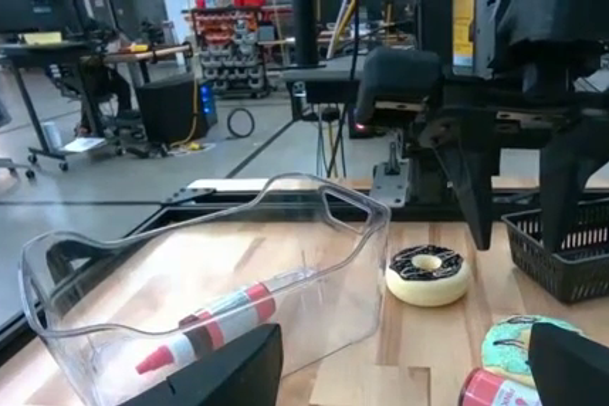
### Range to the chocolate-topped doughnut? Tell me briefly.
The chocolate-topped doughnut sits about 432 mm away.

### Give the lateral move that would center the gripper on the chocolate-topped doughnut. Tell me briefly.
Should be 45 mm right.

